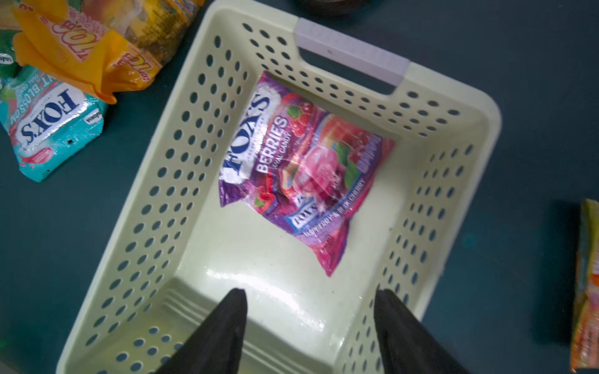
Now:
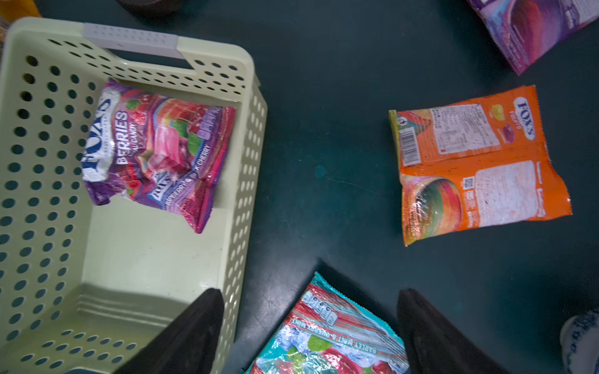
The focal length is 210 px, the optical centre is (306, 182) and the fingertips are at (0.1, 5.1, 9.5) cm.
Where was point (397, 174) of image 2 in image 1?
[573, 277]
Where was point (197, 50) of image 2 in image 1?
[429, 84]
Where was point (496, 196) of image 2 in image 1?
out of view
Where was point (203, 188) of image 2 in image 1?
[343, 226]
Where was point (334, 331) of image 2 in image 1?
out of view
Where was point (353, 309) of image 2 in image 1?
out of view
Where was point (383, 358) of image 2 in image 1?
out of view
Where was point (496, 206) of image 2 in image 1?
out of view
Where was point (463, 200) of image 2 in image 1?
out of view
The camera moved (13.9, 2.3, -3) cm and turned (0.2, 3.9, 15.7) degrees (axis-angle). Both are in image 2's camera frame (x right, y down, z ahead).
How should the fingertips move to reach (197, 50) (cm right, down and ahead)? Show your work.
In image 1: (429, 84)
Lens distortion: small
Without the rotation = (429, 84) rotated by (-0.2, -3.9, -15.7) degrees = (381, 61)
Shift in x = 381 - 197 = 184 px
Pixels from centre = 381 - 306 = 75 px
Depth = (focal length * move right - pixels from centre * move ahead) / shift = (210 * 13.9 - 75 * (-3)) / 184 = (2919 - (-225)) / 184 = 3144 / 184 = 17.1 cm
Right of the camera: about -8.9 cm
Down from the camera: about -10.1 cm
Offset = (right, down, depth) - fingertips = (-8.9, -10.1, 17.1) - (0.1, 5.1, 9.5) = (-9.0, -15.2, 7.6) cm
Between the fingers? no
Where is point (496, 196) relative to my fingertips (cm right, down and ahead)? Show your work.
In image 1: out of view, so can't triangulate
Depth by eye: about 22.1 cm
Right of the camera = (x - centre x) * depth / focal length = (496 - 306) * 22.1 / 210 = 20.0 cm
Down from the camera = (y - centre y) * depth / focal length = (196 - 182) * 22.1 / 210 = 1.5 cm
Offset = (right, down, depth) - fingertips = (20.0, 1.5, 22.1) - (0.1, 5.1, 9.5) = (19.9, -3.6, 12.6) cm
Between the fingers? no
